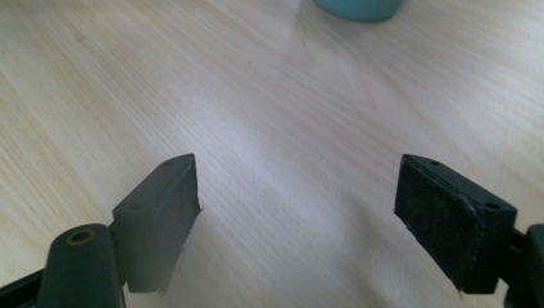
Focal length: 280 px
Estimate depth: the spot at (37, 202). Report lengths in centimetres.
11.7 cm
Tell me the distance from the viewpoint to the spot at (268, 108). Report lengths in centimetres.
14.4 cm
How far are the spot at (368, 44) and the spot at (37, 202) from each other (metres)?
0.186 m
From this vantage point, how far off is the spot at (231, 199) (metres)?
0.122 m
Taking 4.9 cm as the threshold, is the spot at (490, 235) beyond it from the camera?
yes
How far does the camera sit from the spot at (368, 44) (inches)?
6.6 in
